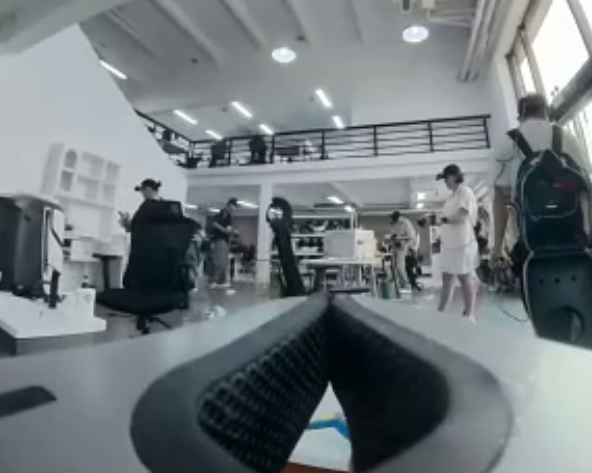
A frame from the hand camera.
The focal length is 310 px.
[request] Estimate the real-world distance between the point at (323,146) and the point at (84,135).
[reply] Somewhere around 4.71 m.
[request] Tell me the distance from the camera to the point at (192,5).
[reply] Around 5.68 m.
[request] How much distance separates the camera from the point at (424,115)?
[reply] Approximately 6.23 m.
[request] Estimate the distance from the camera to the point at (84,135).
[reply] Maybe 3.88 m.
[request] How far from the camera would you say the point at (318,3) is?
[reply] 5.52 m or so.
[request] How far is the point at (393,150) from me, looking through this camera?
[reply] About 6.46 m.
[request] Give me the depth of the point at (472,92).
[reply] It's roughly 5.82 m from the lens.
